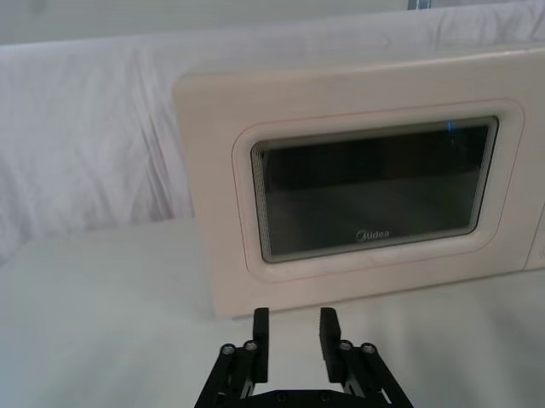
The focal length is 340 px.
How much more depth does the spot at pixel (16, 325) have than the spot at pixel (284, 167)?

107 mm

How far does the camera sit from the spot at pixel (96, 262)?

506 mm

Which is closer to where the photo was taken from, the spot at pixel (192, 188) or the spot at pixel (54, 25)?

the spot at pixel (192, 188)

How far away from the viewer does the spot at pixel (90, 353) sit?

355 mm

Measure the straight-line distance from the spot at pixel (413, 291) to the spot at pixel (284, 167).

223 mm

